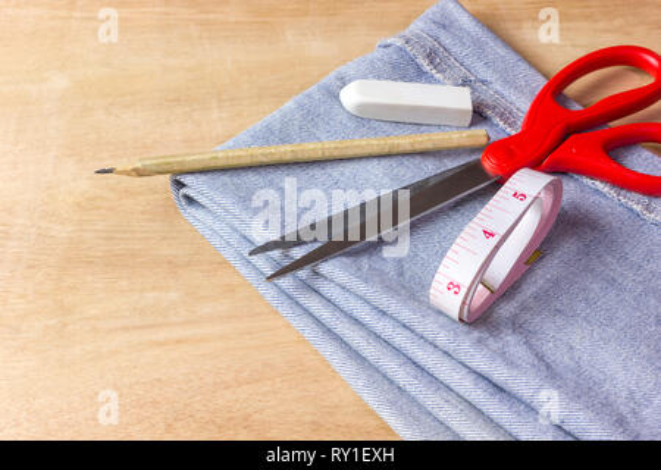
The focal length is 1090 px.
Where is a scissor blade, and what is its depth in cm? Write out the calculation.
Location: (416, 187)
Edges: (248, 254), (483, 172)
Apparent size = √((483 - 248)² + (254 - 172)²) = 249 px
Actual size ≈ 10.4 cm
Distance = focal length · actual size / apparent size = 1090 · 10.4 / 249 = 45.5 cm
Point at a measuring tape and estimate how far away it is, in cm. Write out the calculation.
Location: (497, 246)
Edges: (444, 312), (551, 175)
Apparent size = √((551 - 444)² + (312 - 175)²) = 174 px
Actual size ≈ 6.7 cm
Distance = focal length · actual size / apparent size = 1090 · 6.7 / 174 = 42.0 cm
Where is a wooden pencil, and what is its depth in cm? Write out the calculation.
Location: (303, 153)
Edges: (97, 171), (488, 135)
Apparent size = √((488 - 97)² + (171 - 135)²) = 393 px
Actual size ≈ 16.7 cm
Distance = focal length · actual size / apparent size = 1090 · 16.7 / 393 = 46.3 cm
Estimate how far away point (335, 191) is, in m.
0.459
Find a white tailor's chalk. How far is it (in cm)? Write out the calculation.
Location: (409, 102)
Edges: (340, 96), (472, 107)
Apparent size = √((472 - 340)² + (107 - 96)²) = 132 px
Actual size ≈ 5.9 cm
Distance = focal length · actual size / apparent size = 1090 · 5.9 / 132 = 48.7 cm
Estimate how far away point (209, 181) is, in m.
0.460
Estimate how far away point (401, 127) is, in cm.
48.6
